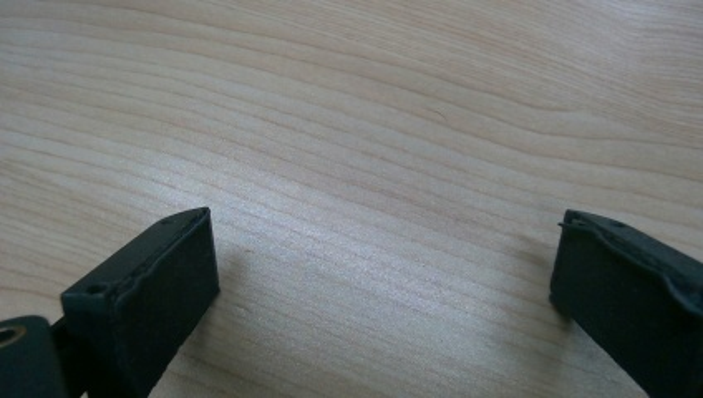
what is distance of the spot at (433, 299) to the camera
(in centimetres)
Looks like 9.6 cm.

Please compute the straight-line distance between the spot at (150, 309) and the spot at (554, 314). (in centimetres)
Somewhere around 9.4 cm.

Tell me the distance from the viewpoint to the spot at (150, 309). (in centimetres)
Its depth is about 6.1 cm.

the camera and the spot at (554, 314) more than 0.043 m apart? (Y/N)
Y

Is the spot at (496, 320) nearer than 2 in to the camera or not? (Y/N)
N

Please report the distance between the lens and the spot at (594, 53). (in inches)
Roughly 5.0 in from the viewpoint.

